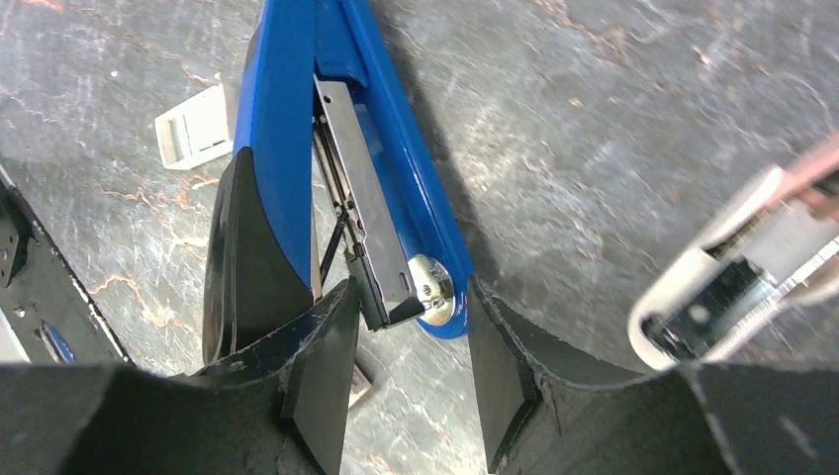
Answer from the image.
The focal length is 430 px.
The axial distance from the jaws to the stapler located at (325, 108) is 4.9 centimeters.
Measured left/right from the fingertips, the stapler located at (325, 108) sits 3.1 centimeters to the left.
